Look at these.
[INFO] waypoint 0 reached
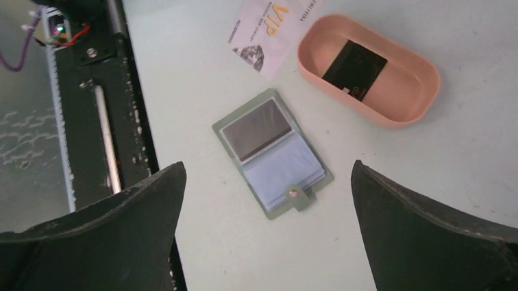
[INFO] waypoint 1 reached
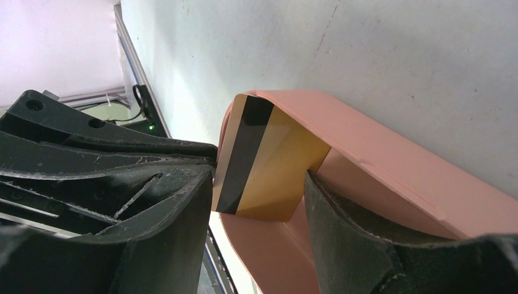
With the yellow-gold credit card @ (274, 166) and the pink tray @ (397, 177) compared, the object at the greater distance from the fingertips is the pink tray.
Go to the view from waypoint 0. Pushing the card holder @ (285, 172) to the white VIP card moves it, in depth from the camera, closer
